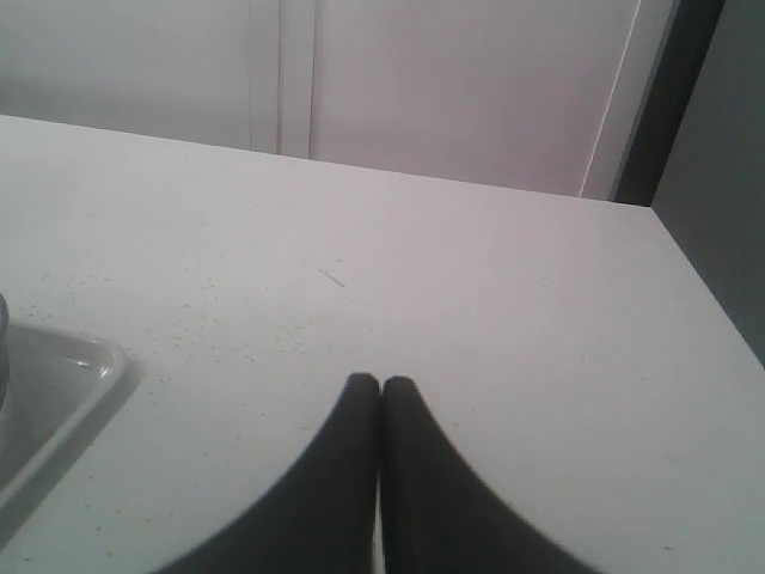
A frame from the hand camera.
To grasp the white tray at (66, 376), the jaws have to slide left.
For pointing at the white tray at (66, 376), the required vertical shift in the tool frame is down.
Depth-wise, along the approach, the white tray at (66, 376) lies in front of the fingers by 23 cm.
